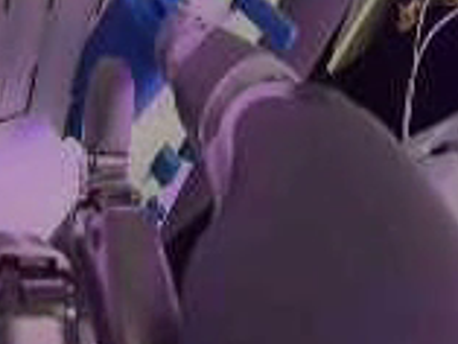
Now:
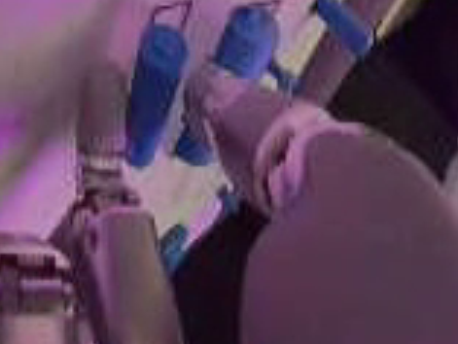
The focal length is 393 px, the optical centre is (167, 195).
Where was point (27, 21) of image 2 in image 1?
out of view
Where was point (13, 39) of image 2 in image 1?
out of view
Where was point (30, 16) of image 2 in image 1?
out of view
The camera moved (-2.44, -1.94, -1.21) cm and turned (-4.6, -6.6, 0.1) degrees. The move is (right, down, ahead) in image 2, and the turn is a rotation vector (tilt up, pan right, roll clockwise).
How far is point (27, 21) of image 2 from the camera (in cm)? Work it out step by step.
Same point in image 1: out of view, so can't triangulate
Depth by eye ≈ 9.4 cm
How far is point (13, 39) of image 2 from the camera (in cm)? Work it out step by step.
Same point in image 1: out of view, so can't triangulate
Depth by eye ≈ 9.4 cm
